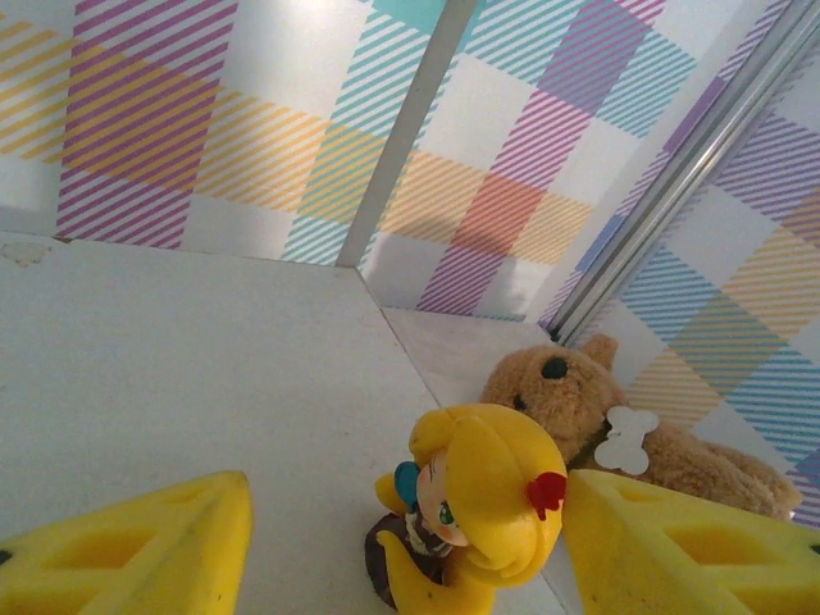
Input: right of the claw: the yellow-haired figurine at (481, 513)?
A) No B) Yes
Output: B
